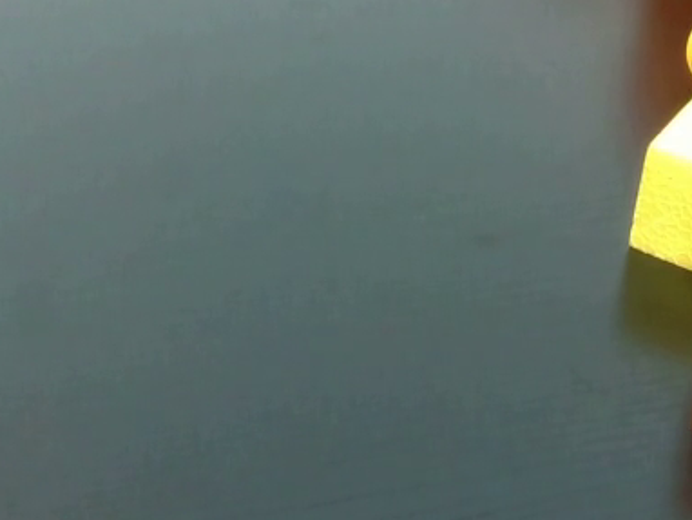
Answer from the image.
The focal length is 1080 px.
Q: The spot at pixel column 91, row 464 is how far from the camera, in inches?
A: around 9.7 inches
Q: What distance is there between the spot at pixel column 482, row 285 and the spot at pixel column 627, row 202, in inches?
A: around 2.2 inches
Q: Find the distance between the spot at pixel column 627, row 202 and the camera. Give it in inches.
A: around 12.1 inches
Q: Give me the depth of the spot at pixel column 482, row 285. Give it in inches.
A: around 11.2 inches
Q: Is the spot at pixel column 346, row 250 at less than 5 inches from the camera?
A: no
